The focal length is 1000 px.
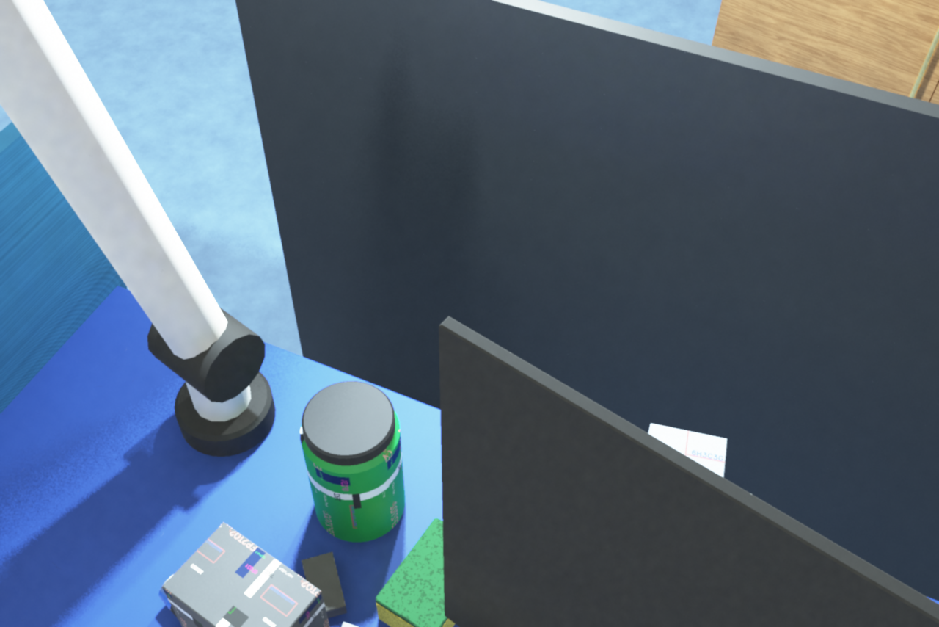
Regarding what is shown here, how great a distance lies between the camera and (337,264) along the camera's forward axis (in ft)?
4.827

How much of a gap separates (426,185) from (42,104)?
68.4 cm

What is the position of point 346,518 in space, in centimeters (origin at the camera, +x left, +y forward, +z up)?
(10.8, 87.7, -18.0)

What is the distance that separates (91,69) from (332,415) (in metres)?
1.975

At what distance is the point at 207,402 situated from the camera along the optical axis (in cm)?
93.4

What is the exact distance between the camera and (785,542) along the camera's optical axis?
1.399ft

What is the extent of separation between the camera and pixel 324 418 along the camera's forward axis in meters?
0.830

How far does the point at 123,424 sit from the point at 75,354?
0.112 m

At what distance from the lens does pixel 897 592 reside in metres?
0.404

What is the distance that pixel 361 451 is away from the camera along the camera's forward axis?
810 mm

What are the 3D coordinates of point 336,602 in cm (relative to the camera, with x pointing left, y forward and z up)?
(11.5, 86.3, -24.9)

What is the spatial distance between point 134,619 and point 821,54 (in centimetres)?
168.2

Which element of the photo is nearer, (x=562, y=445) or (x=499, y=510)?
(x=562, y=445)

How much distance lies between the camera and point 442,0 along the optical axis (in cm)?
105.2

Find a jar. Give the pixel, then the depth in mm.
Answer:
(353, 460), 811 mm

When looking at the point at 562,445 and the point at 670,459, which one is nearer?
the point at 670,459

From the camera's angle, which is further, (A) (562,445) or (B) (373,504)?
(B) (373,504)

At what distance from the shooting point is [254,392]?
0.980 metres
